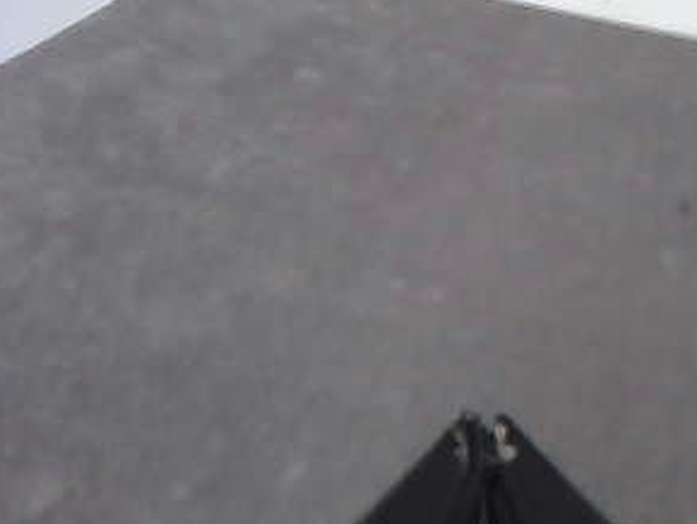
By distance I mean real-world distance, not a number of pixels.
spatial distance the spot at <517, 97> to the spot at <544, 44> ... 11cm
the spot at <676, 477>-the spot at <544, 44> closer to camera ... the spot at <676, 477>
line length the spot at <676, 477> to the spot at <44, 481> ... 18cm
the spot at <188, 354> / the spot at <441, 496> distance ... 26cm
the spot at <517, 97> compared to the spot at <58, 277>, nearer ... the spot at <58, 277>
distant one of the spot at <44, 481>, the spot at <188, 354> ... the spot at <188, 354>
